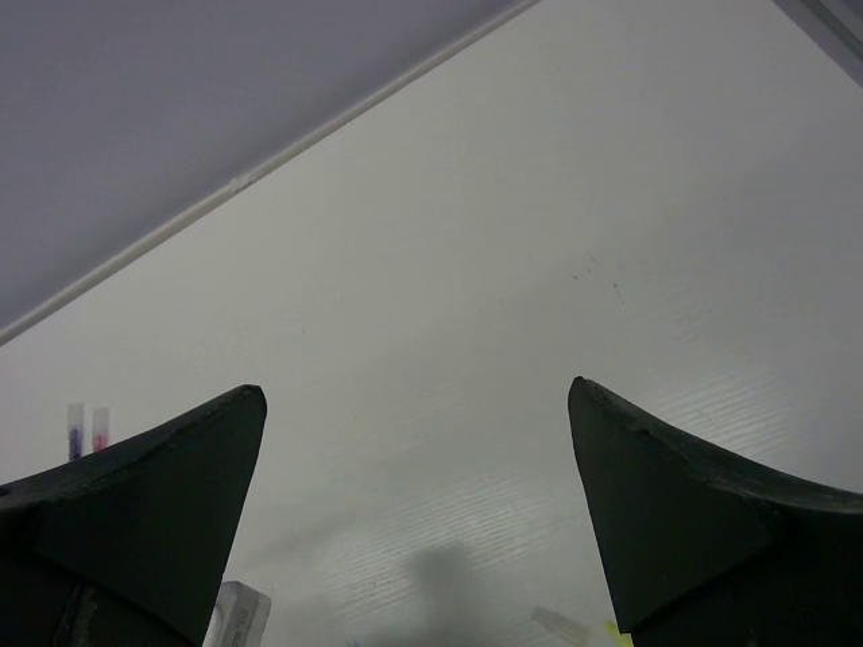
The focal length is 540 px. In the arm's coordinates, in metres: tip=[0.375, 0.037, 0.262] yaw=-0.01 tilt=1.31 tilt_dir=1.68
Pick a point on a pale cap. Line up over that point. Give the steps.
Pale cap: pixel (560, 626)
Going straight down, the gripper lands at: (576, 487)
Error right in the image ≈ -0.019 m
Error up in the image ≈ -0.081 m
Image right, in the arm's axes = (cos(yaw), sin(yaw)) = (cos(-0.01), sin(-0.01)) = (1.000, -0.010)
Image up, in the arm's axes = (-sin(yaw), cos(yaw)) = (0.010, 1.000)
Move = error right · image right + error up · image up = -0.019 · (1.000, -0.010) + (-0.081) · (0.010, 1.000) = (-0.020, -0.081) m
New position = tip + move = (0.375, 0.037) + (-0.020, -0.081) = (0.355, -0.044) m
Length of the move = √((-0.020)² + (-0.081)²) = 0.083 m
Lined up before moving (within 0.02 m)? 0.083 ≥ 0.02, so no
